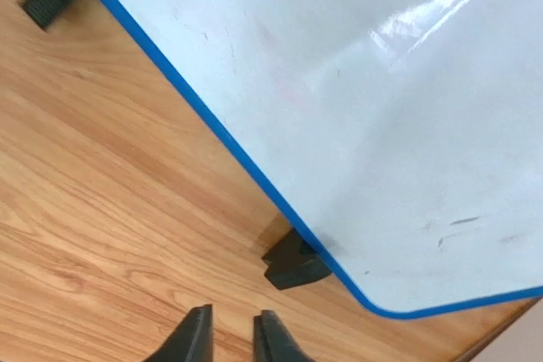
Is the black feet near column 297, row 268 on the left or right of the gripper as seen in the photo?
Right.
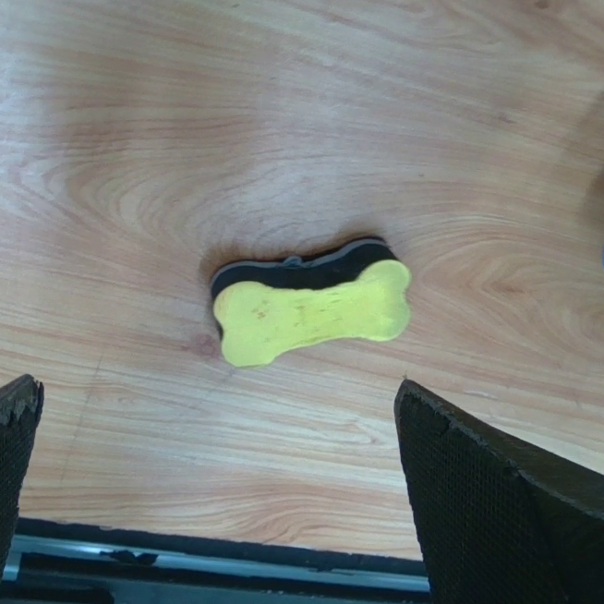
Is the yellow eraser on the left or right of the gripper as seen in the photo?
Right.
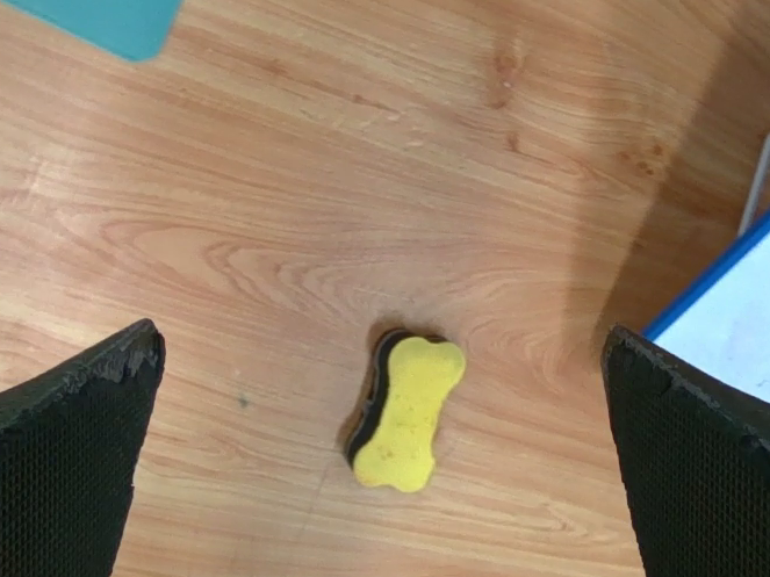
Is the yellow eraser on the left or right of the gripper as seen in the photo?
Right.
